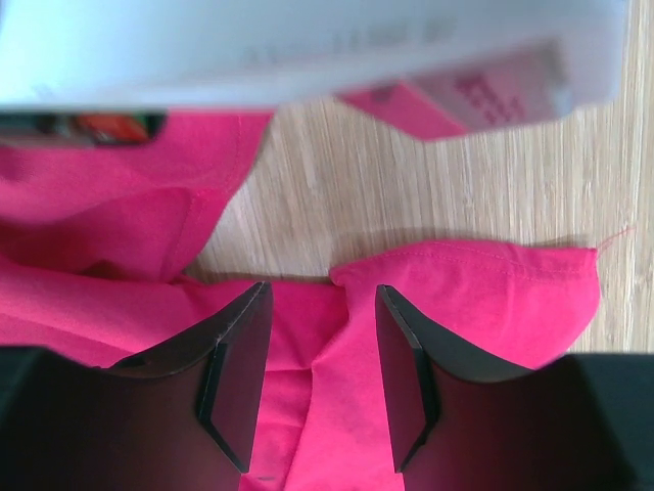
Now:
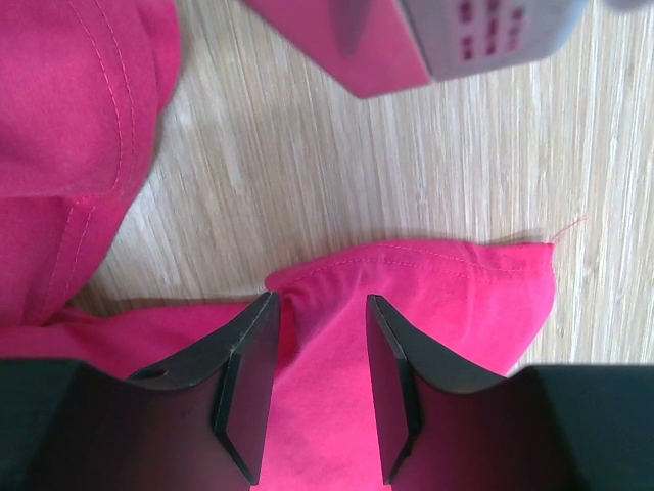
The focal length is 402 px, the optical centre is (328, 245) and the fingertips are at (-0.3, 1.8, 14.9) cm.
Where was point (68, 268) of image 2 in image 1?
[187, 243]
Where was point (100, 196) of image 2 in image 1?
[213, 191]
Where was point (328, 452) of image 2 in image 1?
[376, 419]
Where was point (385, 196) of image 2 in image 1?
[435, 200]
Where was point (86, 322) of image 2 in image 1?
[196, 286]
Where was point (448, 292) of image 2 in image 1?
[489, 286]
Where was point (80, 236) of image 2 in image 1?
[196, 220]
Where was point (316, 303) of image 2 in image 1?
[367, 286]
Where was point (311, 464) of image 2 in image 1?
[361, 426]
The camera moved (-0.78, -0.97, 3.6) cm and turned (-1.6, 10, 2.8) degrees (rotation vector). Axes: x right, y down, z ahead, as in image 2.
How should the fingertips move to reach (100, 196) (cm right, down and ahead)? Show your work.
In image 1: (213, 191)
Lens distortion: small
Without the rotation = (213, 191) rotated by (1.6, -10, -2.8) degrees = (129, 183)
Shift in x = 129 - 100 = 29 px
Pixels from centre = 129 - 328 = -199 px
Depth = (focal length * move right - pixels from centre * move ahead) / shift = (402 * (-0.78) - (-199) * 3.6) / 29 = (-313.56 - (-716.4)) / 29 = 402.84 / 29 = 13.9 cm
Right of the camera = (x - centre x) * depth / focal length = (100 - 328) * 13.9 / 402 = -7.9 cm
Down from the camera = (y - centre y) * depth / focal length = (196 - 245) * 13.9 / 402 = -1.7 cm
From the fingertips = (right, down, depth) - fingertips = (-7.9, -1.7, 13.9) - (-0.3, 1.8, 14.9) = (-7.6, -3.5, -1.0) cm
If I closed now, would that point be between the fingertips? no
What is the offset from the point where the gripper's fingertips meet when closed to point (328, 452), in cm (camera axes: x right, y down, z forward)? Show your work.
In image 1: (376, 419)
Lens distortion: small
Without the rotation = (376, 419) rotated by (1.6, -10, -2.8) degrees = (313, 404)
Shift in y = 404 - 452 = -48 px
Pixels from centre = 404 - 245 = 159 px
Depth = (focal length * move down - pixels from centre * move ahead) / shift = (402 * (-0.97) - 159 * 3.6) / (-48) = (-389.94 - 572.4) / (-48) = -962.34 / (-48) = 20.0 cm
Right of the camera = (x - centre x) * depth / focal length = (328 - 328) * 20.0 / 402 = 0.0 cm
Down from the camera = (y - centre y) * depth / focal length = (452 - 245) * 20.0 / 402 = 10.3 cm
From the fingertips = (right, down, depth) - fingertips = (0.0, 10.3, 20.0) - (-0.3, 1.8, 14.9) = (0.3, 8.5, 5.1) cm
If I closed now, would that point be between the fingertips? no
